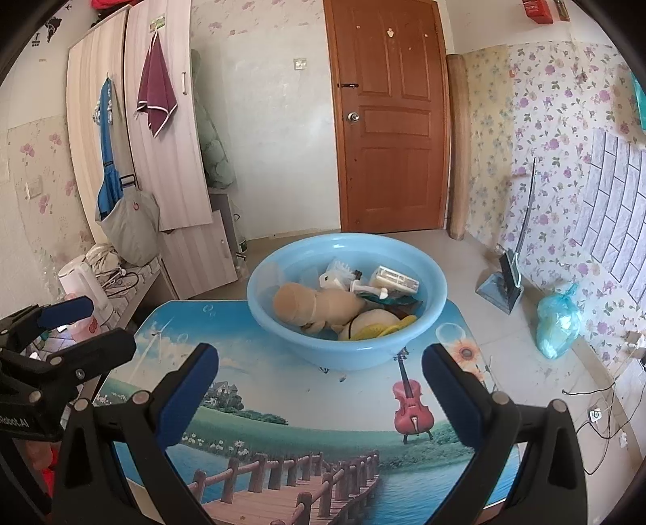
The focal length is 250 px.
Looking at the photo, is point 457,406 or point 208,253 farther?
point 208,253

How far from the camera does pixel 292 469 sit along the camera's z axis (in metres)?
0.19

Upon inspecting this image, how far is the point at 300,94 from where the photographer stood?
49.99 inches

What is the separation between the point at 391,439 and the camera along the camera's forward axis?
0.682 ft

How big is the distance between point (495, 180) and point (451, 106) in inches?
25.58

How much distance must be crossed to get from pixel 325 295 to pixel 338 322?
3.6 cm

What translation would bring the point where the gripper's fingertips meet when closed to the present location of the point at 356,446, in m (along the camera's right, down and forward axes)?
(0.036, 0.142, 0.077)

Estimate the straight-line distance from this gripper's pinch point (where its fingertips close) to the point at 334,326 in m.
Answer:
0.15

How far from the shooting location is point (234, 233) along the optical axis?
1.44m

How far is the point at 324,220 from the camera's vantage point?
1773 mm

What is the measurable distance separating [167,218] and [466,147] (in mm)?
1890

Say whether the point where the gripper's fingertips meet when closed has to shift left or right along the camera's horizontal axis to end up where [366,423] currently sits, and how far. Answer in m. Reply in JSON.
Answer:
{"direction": "right", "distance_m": 0.050}

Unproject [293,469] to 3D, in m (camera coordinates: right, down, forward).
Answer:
(-0.026, 0.195, 0.187)

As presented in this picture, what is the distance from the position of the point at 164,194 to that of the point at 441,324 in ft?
3.43

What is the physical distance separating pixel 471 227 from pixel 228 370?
6.248ft

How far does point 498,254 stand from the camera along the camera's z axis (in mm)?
1353

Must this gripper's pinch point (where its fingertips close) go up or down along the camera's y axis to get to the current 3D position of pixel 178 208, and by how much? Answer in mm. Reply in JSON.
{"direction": "up", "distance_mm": 300}

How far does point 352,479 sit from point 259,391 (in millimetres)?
155

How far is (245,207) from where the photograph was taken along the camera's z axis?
1637 mm

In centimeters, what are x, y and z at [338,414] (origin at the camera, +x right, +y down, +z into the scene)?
(2.0, 15.7, 24.2)

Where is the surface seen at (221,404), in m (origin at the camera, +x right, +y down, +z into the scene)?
(-0.121, 0.162, 0.257)

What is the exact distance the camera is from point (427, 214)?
1828 millimetres

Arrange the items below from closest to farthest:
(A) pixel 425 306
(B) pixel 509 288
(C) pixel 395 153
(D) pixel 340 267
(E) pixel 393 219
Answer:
(A) pixel 425 306, (D) pixel 340 267, (B) pixel 509 288, (C) pixel 395 153, (E) pixel 393 219

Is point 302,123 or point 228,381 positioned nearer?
point 228,381

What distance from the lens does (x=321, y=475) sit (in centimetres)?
18.0

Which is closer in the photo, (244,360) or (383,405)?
(383,405)

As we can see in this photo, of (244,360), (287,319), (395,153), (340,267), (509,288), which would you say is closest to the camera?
(287,319)
